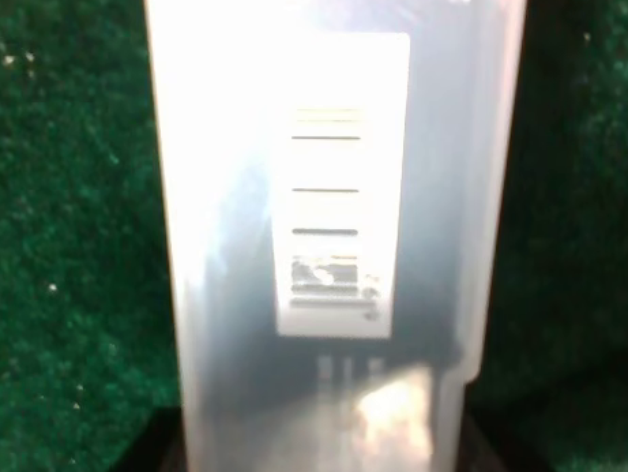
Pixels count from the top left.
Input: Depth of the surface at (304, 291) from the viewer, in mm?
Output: About 108 millimetres.
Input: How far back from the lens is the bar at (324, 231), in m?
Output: I'd estimate 0.105 metres.
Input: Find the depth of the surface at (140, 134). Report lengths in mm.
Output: 120 millimetres, roughly.
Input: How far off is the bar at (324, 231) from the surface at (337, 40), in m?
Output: I'd say 0.024 metres.
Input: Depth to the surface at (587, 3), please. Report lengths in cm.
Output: Depth: 10.9 centimetres.
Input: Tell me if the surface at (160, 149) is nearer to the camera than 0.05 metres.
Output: no
